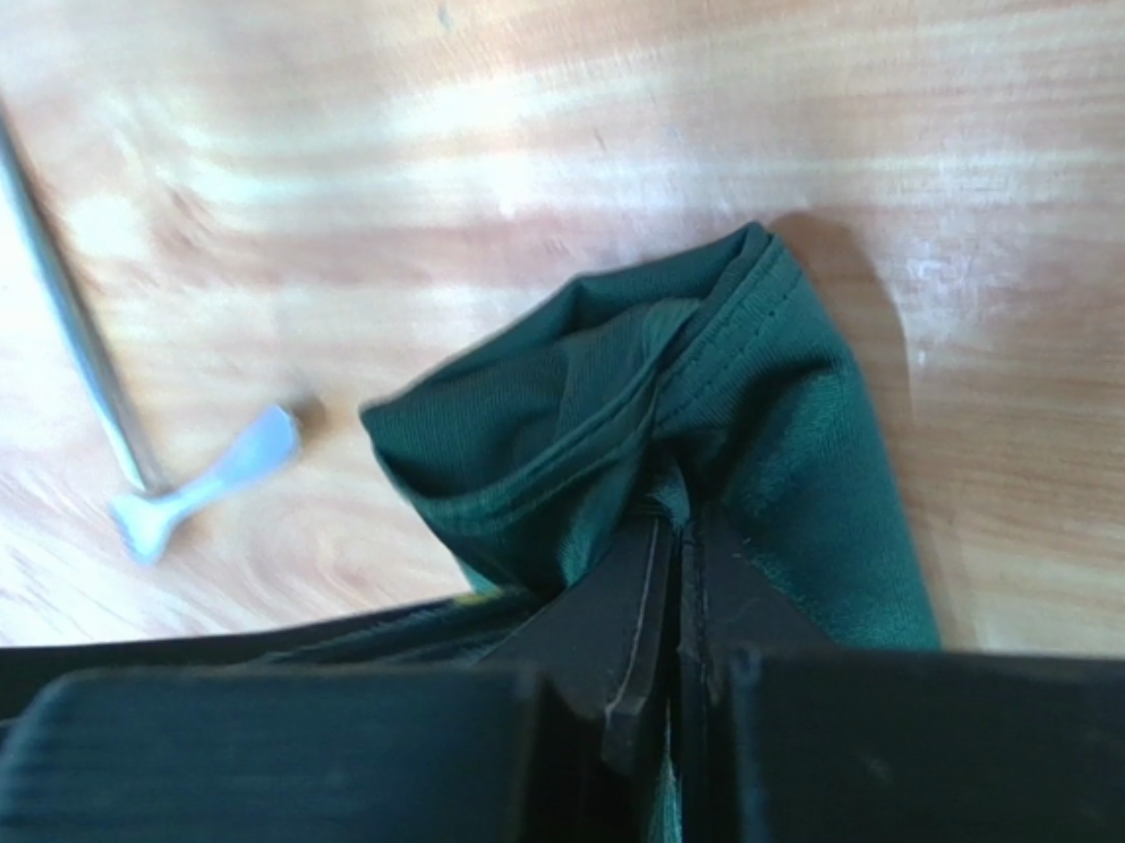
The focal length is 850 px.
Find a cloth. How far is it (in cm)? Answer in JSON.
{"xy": [664, 396], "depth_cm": 13.3}
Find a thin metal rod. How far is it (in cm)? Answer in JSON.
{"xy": [123, 428], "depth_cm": 30.2}
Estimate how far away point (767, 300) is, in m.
0.13
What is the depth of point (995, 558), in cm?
13.5
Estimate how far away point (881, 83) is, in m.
0.12
